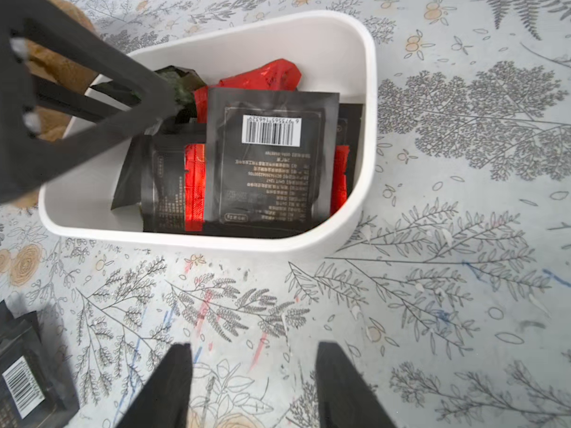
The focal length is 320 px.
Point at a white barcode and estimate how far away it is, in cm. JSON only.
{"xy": [24, 388], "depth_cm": 22.6}
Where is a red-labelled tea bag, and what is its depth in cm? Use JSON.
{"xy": [196, 149], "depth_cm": 20.2}
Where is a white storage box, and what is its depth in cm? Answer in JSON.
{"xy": [325, 41], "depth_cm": 22.7}
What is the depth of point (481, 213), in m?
0.187
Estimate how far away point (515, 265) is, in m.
0.170
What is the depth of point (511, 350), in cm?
15.6
